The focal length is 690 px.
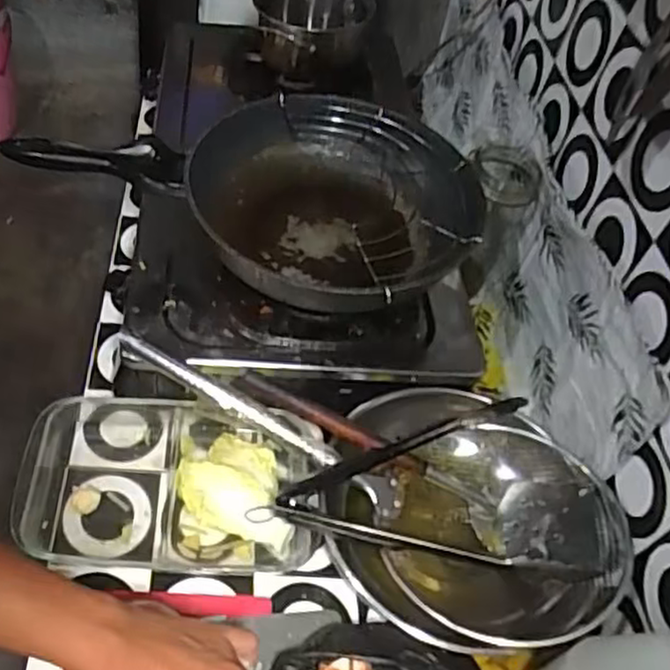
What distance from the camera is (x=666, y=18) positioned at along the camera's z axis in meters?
0.599

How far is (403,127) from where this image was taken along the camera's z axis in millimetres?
784

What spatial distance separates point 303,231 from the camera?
779 mm

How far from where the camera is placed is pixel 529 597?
26.23 inches

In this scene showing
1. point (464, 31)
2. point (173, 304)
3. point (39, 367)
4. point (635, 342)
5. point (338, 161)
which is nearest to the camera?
point (635, 342)

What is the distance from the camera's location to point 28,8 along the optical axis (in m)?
2.119

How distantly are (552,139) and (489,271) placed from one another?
181 millimetres

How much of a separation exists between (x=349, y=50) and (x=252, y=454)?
0.585 meters

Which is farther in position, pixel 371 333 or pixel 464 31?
pixel 464 31

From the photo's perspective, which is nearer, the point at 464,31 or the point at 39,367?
the point at 464,31

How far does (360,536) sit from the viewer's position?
62.6cm

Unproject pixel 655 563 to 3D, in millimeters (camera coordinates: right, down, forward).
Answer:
(253, 181, 625)

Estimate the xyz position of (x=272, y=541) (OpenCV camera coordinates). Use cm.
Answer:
(-6.4, 19.8, 69.0)

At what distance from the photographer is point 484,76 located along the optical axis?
3.300ft

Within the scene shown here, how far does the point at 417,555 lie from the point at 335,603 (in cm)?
9.0

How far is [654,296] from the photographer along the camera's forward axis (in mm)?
642

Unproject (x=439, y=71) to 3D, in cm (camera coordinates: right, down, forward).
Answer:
(16.9, -43.9, 115.7)

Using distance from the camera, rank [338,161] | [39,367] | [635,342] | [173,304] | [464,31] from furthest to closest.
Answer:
1. [39,367]
2. [464,31]
3. [338,161]
4. [173,304]
5. [635,342]

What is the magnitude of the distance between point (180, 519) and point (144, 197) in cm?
47.4

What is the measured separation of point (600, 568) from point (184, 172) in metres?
0.522

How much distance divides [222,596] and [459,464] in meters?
0.269

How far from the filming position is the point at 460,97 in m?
1.088
